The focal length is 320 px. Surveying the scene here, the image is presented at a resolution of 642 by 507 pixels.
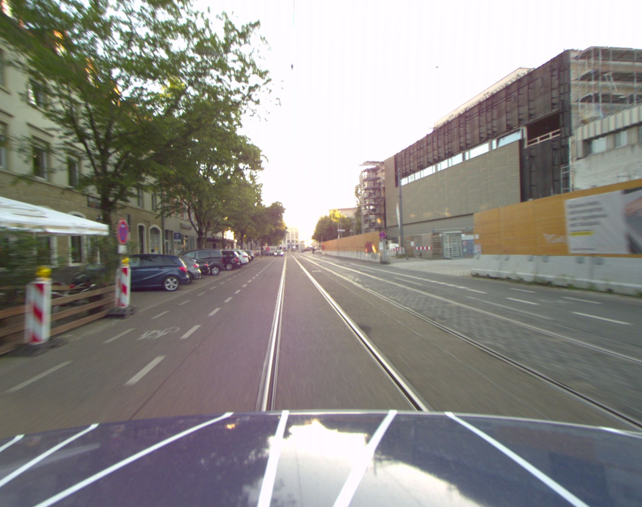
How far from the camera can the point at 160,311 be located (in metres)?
9.09

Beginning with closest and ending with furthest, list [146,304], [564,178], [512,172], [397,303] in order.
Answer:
[397,303] < [146,304] < [564,178] < [512,172]

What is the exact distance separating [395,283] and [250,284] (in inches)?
264

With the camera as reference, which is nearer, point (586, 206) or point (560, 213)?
point (586, 206)

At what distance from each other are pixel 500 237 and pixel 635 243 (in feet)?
17.6

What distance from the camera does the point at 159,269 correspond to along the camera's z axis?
39.7 feet

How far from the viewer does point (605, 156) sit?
30380 mm

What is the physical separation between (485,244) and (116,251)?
1494cm

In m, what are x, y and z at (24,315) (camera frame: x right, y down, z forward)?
(-4.90, 1.03, 4.72)

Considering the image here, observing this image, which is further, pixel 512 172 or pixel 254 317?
pixel 512 172

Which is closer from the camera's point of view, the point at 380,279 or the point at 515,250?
the point at 515,250

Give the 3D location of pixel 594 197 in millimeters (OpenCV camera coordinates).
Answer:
(7745, -1602, 10106)

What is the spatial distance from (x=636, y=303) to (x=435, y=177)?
46.4 metres

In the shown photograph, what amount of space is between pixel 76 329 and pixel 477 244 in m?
16.1

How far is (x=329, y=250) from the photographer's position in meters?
66.3

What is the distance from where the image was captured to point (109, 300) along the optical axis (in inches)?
293

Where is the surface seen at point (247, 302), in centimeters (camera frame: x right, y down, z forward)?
(-242, 159, 999)

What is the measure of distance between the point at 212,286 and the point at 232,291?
2.61 meters

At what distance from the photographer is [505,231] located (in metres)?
14.1

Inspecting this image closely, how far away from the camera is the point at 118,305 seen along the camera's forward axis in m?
7.37

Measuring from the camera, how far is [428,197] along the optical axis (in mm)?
54309

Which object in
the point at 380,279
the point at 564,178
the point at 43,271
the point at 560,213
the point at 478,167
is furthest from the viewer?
the point at 478,167

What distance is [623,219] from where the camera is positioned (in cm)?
940
